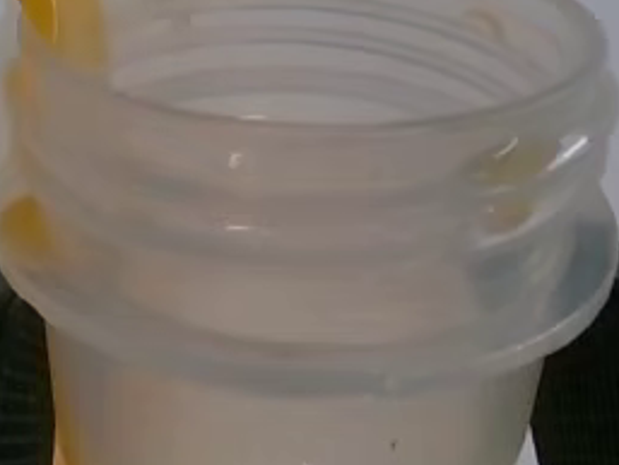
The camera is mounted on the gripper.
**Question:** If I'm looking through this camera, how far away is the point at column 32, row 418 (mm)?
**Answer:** Approximately 75 mm

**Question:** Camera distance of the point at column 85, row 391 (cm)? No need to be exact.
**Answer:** Approximately 8 cm

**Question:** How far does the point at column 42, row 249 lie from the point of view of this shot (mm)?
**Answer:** Approximately 77 mm

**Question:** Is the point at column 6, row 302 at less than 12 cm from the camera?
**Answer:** Yes

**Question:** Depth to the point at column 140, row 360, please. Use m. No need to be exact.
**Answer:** Approximately 0.07 m

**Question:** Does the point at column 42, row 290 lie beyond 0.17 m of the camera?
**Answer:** No

